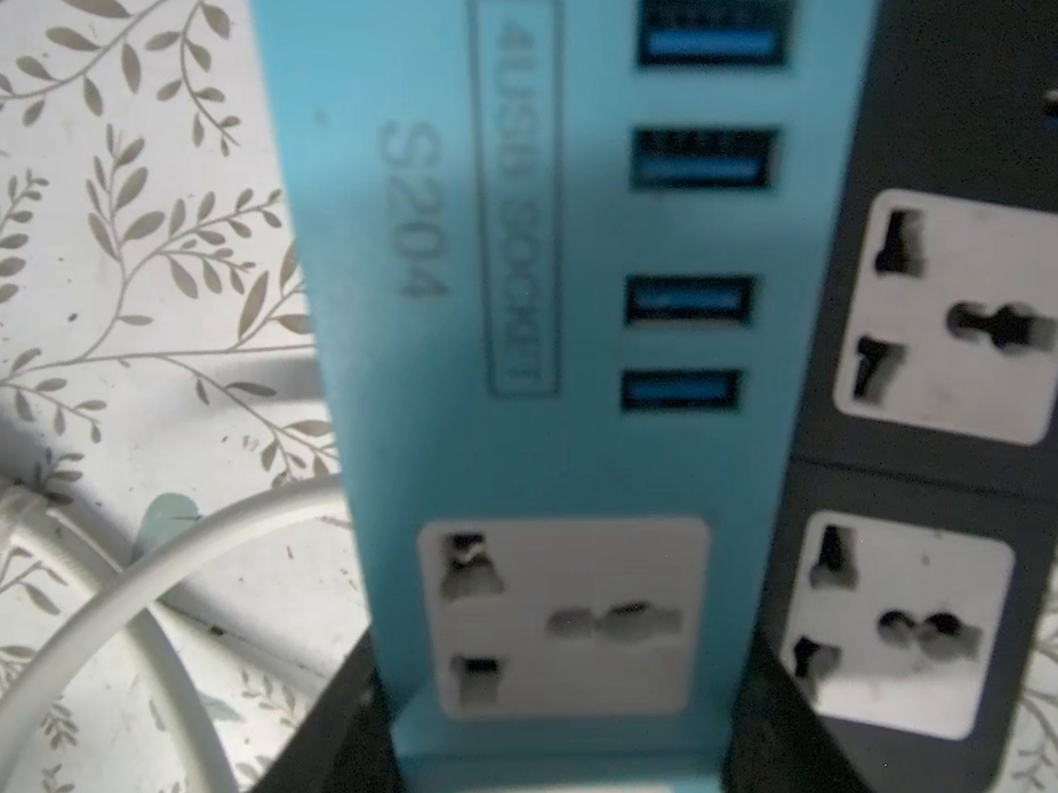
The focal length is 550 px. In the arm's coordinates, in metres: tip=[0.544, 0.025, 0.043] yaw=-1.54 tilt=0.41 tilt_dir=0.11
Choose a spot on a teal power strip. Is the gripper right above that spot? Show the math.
Teal power strip: at (566, 34)
Spot straight below the gripper: (576, 638)
Offset right in the picture ≈ 0.000 m
Offset up in the picture ≈ 0.075 m
Picture right, in the arm's axes = (cos(yaw), sin(yaw)) = (cos(-1.54), sin(-1.54)) = (0.031, -1.000)
Picture up, in the arm's axes = (-sin(yaw), cos(yaw)) = (1.000, 0.031)
Move = offset right × picture right + offset up × picture up = 0.000 × (0.031, -1.000) + 0.075 × (1.000, 0.031) = (0.075, 0.002) m
Target = tip + move = (0.544, 0.025) + (0.075, 0.002) = (0.619, 0.027) m
Distance to move = √(0.075² + 0.002²) = 0.075 m
Lined up (within 0.02 m)? 0.075 ≥ 0.02, so no
